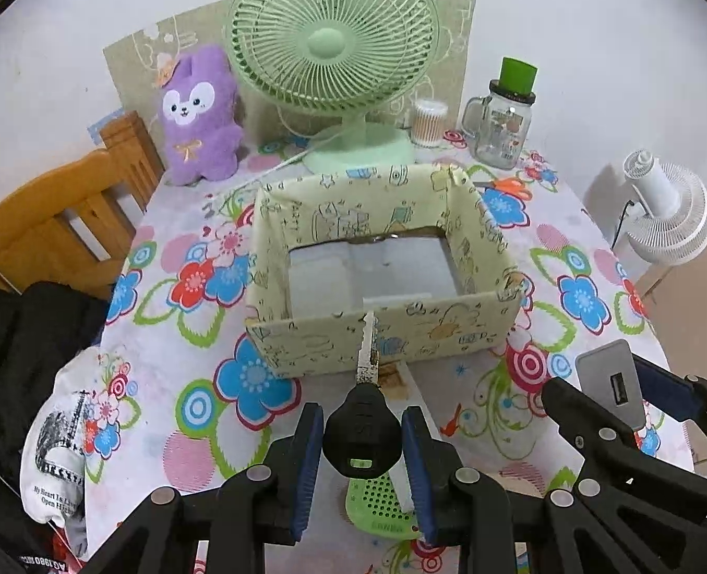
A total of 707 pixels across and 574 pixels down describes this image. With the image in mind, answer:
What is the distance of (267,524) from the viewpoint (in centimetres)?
5.5

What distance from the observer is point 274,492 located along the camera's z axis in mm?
66

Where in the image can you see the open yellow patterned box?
[382,342]

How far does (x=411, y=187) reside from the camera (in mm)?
299

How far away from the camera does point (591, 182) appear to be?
0.656 metres

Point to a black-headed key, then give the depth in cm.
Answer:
[362,426], 11.0 cm

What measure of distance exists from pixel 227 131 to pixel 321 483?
47.3cm

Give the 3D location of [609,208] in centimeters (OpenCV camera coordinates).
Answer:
(77.0, -27.2, 72.7)

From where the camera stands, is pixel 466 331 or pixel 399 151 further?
pixel 399 151

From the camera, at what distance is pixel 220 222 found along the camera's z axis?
1.317 feet

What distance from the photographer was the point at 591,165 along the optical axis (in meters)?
0.611

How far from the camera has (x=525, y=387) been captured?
25.9cm

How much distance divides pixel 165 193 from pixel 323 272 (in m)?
0.370

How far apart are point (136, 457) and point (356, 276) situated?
0.292 meters

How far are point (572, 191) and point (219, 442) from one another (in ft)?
2.030

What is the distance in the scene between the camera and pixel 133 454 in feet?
0.742

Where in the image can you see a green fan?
(330, 45)

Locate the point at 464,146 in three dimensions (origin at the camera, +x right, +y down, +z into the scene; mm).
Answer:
(190, -254, 504)

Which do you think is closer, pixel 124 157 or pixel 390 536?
pixel 390 536

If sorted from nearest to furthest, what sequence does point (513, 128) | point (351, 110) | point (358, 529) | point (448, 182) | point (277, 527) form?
point (277, 527), point (358, 529), point (448, 182), point (351, 110), point (513, 128)

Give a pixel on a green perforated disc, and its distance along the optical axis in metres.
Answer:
(377,504), 0.189 metres

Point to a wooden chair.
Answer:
(54, 217)
